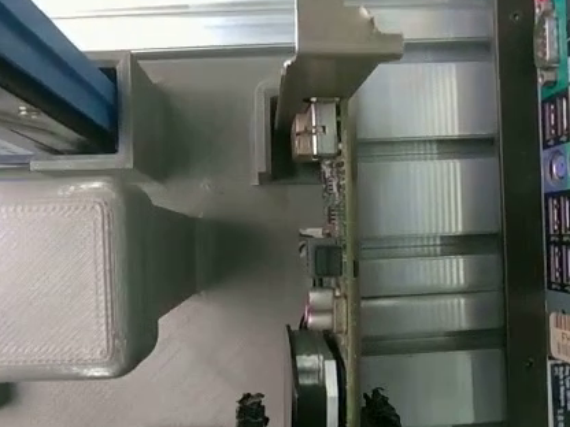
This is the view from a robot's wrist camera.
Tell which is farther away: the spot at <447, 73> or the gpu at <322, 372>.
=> I'd go with the spot at <447, 73>.
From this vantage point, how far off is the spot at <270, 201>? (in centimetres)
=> The camera is 21.6 centimetres from the spot at <270, 201>.
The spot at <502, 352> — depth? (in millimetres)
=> It's roughly 219 millimetres from the lens.
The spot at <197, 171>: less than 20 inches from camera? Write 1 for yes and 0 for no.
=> 1
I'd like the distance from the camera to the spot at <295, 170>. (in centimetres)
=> It's roughly 20.2 centimetres from the lens.
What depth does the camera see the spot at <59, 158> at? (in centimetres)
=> Roughly 17.9 centimetres from the viewpoint.
